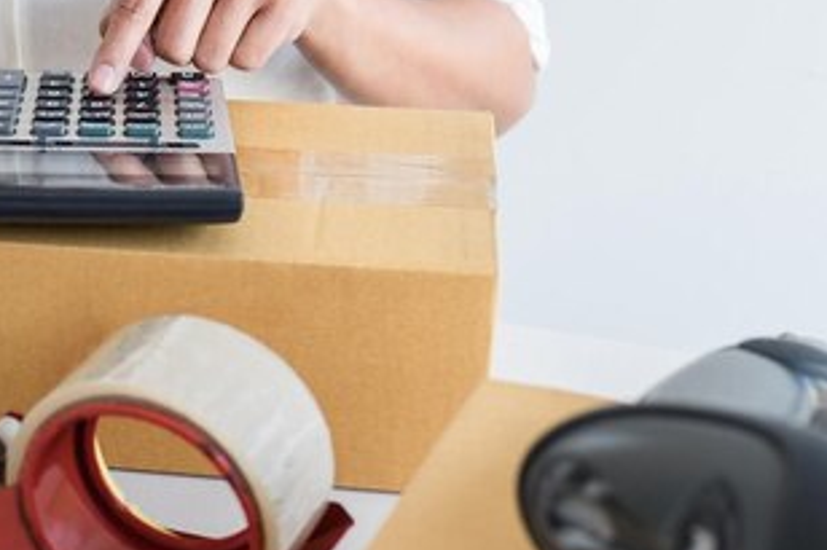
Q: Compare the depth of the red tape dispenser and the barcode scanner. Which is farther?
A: the red tape dispenser
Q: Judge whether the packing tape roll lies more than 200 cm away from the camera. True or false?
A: false
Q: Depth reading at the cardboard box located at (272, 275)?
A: around 104.0 cm
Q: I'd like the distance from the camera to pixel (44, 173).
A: around 106.9 cm
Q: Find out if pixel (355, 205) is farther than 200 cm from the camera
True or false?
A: false
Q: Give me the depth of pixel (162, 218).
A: around 105.3 cm
